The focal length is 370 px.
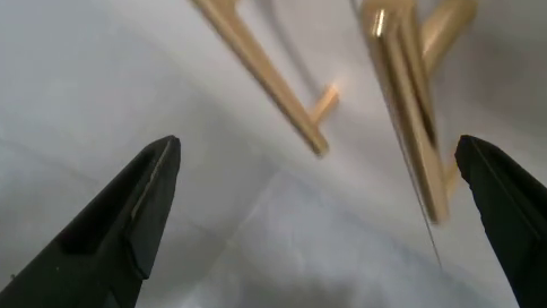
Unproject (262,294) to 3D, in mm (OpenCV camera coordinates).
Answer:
(-21, 288, 760)

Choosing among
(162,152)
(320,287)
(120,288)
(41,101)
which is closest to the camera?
(120,288)

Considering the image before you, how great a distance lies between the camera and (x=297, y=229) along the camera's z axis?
2.491 ft

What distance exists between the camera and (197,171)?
0.71 meters

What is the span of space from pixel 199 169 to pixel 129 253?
2.005 ft

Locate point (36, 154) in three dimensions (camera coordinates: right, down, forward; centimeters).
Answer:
(-31.5, 0.1, 50.9)

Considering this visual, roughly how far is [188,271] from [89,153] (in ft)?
1.26

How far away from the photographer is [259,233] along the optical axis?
2.657 ft

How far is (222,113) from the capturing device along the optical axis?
68.5cm

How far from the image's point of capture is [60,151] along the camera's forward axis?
1.724 ft

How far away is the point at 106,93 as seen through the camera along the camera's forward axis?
52.5 cm

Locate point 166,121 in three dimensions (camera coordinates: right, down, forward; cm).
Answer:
(-17.2, -5.2, 61.0)

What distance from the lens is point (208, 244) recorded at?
826 millimetres

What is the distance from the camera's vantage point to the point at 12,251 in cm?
55.7

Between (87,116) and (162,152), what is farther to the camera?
(87,116)

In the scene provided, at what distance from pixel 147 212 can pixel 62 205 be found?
0.53 metres

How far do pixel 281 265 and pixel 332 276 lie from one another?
113 mm

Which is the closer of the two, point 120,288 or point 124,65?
point 120,288

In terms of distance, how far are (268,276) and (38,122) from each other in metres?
0.49

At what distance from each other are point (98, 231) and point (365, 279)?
614 millimetres

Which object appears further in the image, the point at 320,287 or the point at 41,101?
the point at 320,287

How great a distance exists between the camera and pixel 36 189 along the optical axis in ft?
1.75

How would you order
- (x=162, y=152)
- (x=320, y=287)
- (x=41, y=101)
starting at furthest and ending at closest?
(x=320, y=287), (x=41, y=101), (x=162, y=152)
